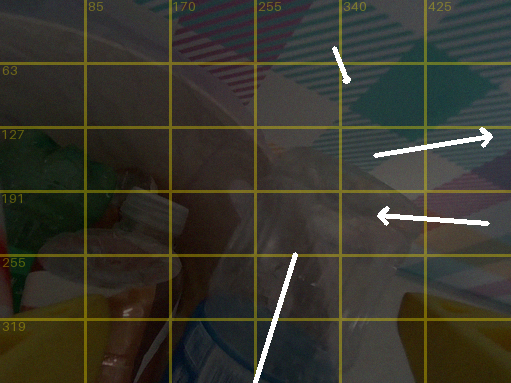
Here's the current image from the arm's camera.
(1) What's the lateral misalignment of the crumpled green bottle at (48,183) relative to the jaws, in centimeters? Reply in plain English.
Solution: Roughly 10.3 centimetres left for the crumpled green bottle at (48,183).
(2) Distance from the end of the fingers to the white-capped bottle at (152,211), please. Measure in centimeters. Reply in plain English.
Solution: Close to 10.3 centimetres.
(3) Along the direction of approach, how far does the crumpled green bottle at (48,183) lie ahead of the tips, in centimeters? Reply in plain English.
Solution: 7.6 centimetres ahead.
